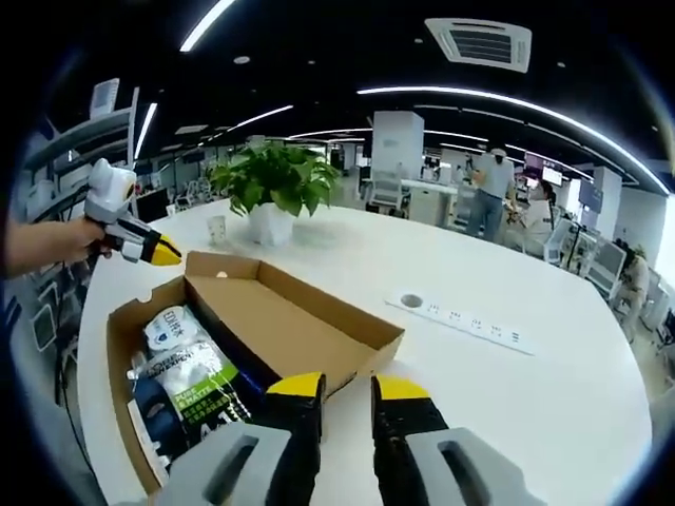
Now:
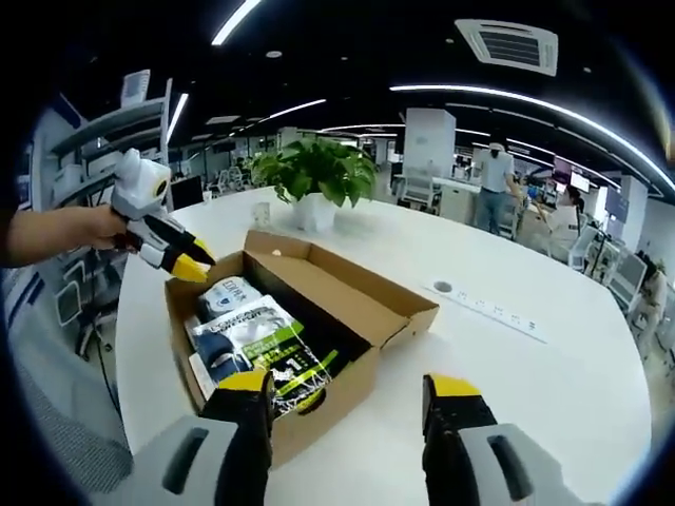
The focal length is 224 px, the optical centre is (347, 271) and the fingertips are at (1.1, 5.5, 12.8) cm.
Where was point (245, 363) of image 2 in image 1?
[177, 415]
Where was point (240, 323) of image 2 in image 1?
[174, 365]
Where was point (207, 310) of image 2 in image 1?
[147, 347]
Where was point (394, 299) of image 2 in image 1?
[352, 323]
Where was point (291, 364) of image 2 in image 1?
[223, 418]
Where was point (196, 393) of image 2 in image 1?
[135, 447]
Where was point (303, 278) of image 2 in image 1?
[247, 305]
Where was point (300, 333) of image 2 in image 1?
[232, 380]
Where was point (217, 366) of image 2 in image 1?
[153, 416]
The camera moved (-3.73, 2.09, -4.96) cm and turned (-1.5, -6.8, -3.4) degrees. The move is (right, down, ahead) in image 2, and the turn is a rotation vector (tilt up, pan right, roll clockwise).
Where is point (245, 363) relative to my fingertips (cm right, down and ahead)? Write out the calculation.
In image 1: (177, 415)
Lens distortion: too large to triangulate
Depth by eye ≈ 18.4 cm
Right of the camera ≈ -9.6 cm
Down from the camera ≈ 8.8 cm
Offset = (right, down, depth) - fingertips = (-9.6, 8.8, 18.4) - (1.1, 5.5, 12.8) = (-10.7, 3.3, 5.6) cm
Between the fingers? no
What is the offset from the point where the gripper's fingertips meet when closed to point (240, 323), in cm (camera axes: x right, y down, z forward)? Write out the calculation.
In image 1: (174, 365)
Lens distortion: too large to triangulate
Depth by eye ≈ 23.2 cm
Right of the camera ≈ -12.2 cm
Down from the camera ≈ 6.0 cm
Offset = (right, down, depth) - fingertips = (-12.2, 6.0, 23.2) - (1.1, 5.5, 12.8) = (-13.3, 0.5, 10.4) cm
Between the fingers? no
